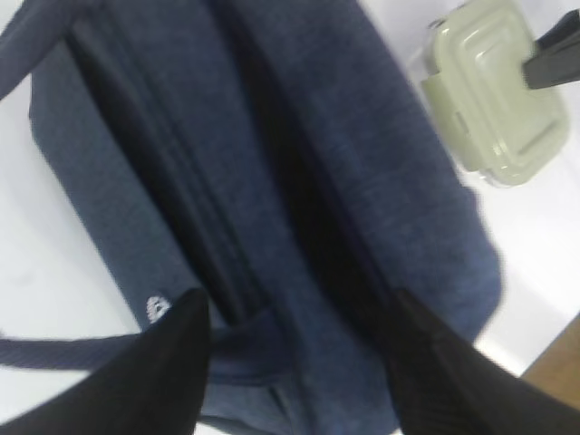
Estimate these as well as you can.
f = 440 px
(1) Tell me how far into the scene pixel x=450, y=291 sits, measured from the camera.
Solution: 11.6 cm
(2) What depth does the camera see pixel x=394, y=292 at?
Solution: 11.7 cm
(3) which is deeper pixel x=84, y=256 or pixel x=391, y=260
Solution: pixel x=84, y=256
